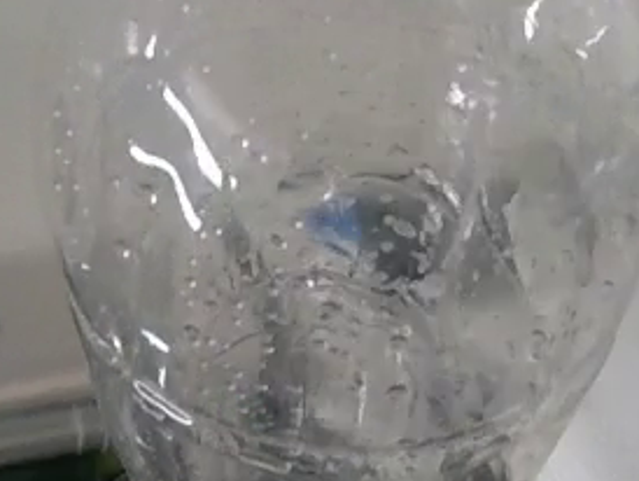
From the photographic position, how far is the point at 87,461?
855 millimetres

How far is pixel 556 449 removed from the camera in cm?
37.4

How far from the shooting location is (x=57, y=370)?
3.003 feet

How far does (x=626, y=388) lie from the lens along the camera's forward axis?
0.336 m
